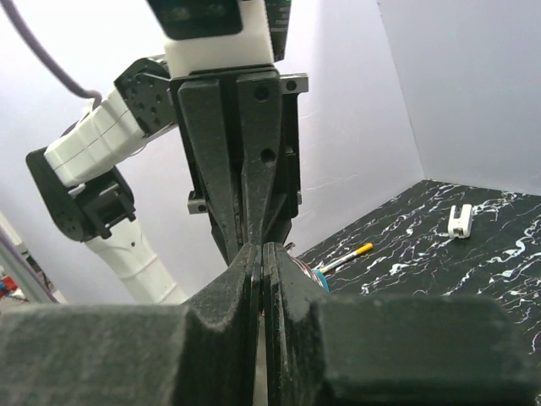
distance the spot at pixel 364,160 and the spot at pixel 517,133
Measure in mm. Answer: roughly 357 mm
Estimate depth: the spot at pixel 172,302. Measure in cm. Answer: Looks like 49.4 cm.
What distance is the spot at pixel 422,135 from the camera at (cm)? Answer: The camera is 94.8 cm from the spot at pixel 422,135.
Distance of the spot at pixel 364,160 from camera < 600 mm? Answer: no
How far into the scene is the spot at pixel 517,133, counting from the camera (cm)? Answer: Roughly 70.4 cm.
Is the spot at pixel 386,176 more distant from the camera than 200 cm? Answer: no
